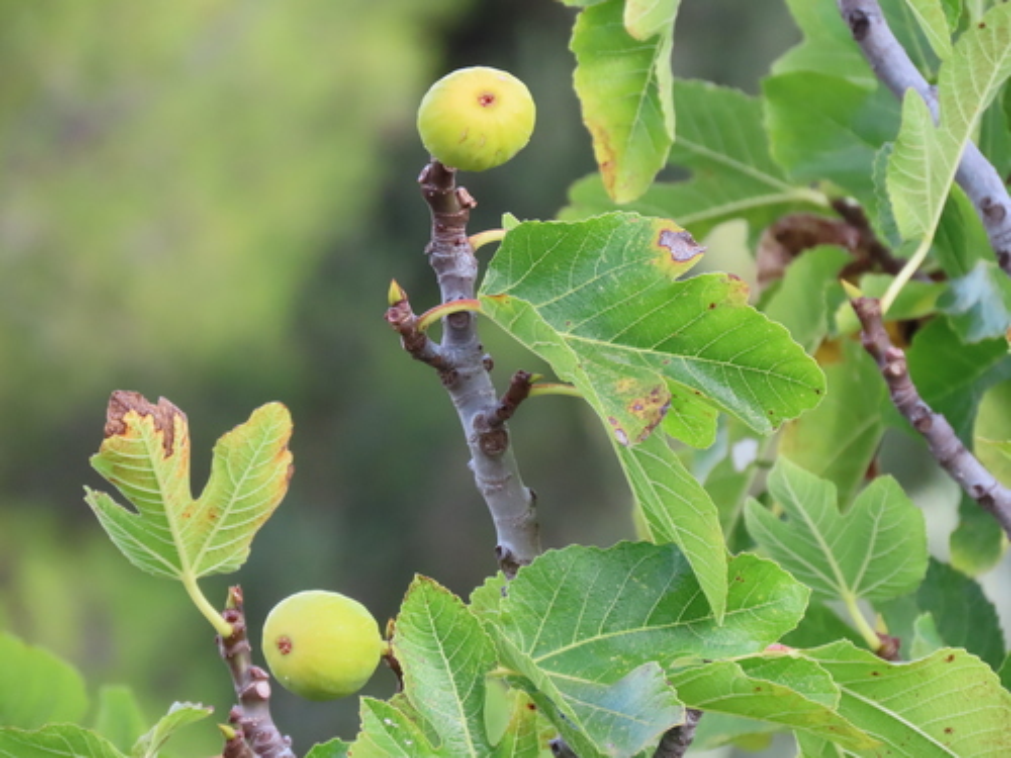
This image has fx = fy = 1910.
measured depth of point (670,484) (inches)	24.4
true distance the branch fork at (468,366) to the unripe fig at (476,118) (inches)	3.4
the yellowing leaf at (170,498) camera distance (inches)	25.1
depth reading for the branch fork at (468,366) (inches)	26.2
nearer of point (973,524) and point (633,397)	point (633,397)
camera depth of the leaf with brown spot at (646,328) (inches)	24.8
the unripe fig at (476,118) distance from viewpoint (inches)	25.8
